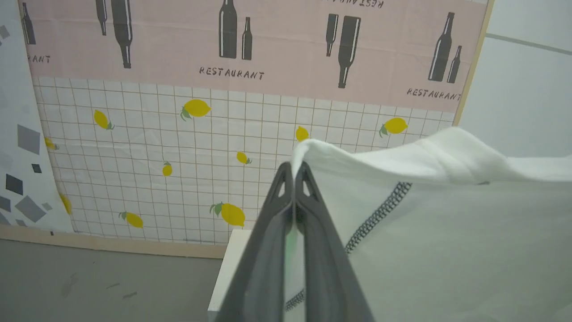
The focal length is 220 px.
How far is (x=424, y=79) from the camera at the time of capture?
0.625m

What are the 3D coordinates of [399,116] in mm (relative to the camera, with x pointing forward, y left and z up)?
(657, -342, 109)

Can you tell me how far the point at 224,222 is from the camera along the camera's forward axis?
2.489 feet

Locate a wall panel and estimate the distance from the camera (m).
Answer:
(178, 134), 0.650 m

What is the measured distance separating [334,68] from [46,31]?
0.774m

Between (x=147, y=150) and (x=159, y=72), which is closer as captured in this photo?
(x=159, y=72)

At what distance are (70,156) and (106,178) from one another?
121mm

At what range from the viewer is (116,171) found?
681 millimetres

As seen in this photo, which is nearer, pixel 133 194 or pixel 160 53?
pixel 160 53

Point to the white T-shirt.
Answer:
(447, 232)

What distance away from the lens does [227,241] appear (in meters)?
0.787

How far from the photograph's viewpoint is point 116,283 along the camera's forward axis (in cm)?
68.3

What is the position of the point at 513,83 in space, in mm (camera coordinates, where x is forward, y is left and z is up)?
(679, -743, 223)

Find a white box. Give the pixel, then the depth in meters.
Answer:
(227,254), 0.669 meters

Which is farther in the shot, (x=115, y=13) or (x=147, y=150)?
(x=147, y=150)

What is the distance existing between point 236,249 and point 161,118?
457 millimetres

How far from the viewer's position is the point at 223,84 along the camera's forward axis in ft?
1.995

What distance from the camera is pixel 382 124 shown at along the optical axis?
0.664 meters

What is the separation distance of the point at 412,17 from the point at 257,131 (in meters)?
0.518

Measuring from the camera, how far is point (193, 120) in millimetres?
638
